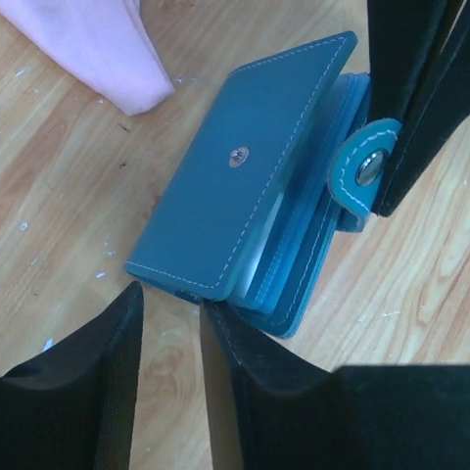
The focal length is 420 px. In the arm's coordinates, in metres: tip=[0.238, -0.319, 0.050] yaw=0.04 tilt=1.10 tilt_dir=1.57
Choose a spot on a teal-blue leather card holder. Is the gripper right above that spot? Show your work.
Teal-blue leather card holder: at (250, 214)
Going straight down, the gripper lands at: (170, 292)
Gap right in the image ≈ 0.023 m
Gap up in the image ≈ 0.022 m
Image right, in the arm's axes = (cos(yaw), sin(yaw)) = (cos(0.04), sin(0.04)) = (0.999, 0.040)
Image up, in the arm's axes = (-sin(yaw), cos(yaw)) = (-0.040, 0.999)
Move = gap right * image right + gap up * image up = 0.023 * (0.999, 0.040) + 0.022 * (-0.040, 0.999) = (0.022, 0.023) m
Target = tip + move = (0.238, -0.319) + (0.022, 0.023) = (0.260, -0.296) m
Distance to move = sqrt(0.022^2 + 0.023^2) = 0.032 m
Lined up (within 0.02 m)? 0.032 >= 0.02, so no
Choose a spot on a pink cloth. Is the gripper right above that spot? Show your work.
Pink cloth: at (88, 33)
Going straight down, the gripper lands at: (170, 292)
Gap right in the image ≈ -0.039 m
Gap up in the image ≈ 0.122 m
Image right, in the arm's axes = (cos(yaw), sin(yaw)) = (cos(0.04), sin(0.04)) = (0.999, 0.040)
Image up, in the arm's axes = (-sin(yaw), cos(yaw)) = (-0.040, 0.999)
Move = gap right * image right + gap up * image up = -0.039 * (0.999, 0.040) + 0.122 * (-0.040, 0.999) = (-0.044, 0.120) m
Target = tip + move = (0.238, -0.319) + (-0.044, 0.120) = (0.194, -0.199) m
Distance to move = sqrt((-0.044)^2 + 0.120^2) = 0.128 m
Lined up (within 0.02 m)? 0.128 >= 0.02, so no
